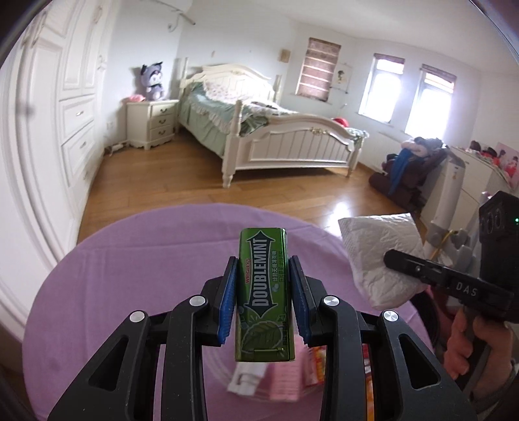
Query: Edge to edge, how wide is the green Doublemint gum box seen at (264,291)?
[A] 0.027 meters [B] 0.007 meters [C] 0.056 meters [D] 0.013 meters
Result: [A]
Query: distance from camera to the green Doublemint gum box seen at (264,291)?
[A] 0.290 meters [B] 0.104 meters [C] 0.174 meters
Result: [B]
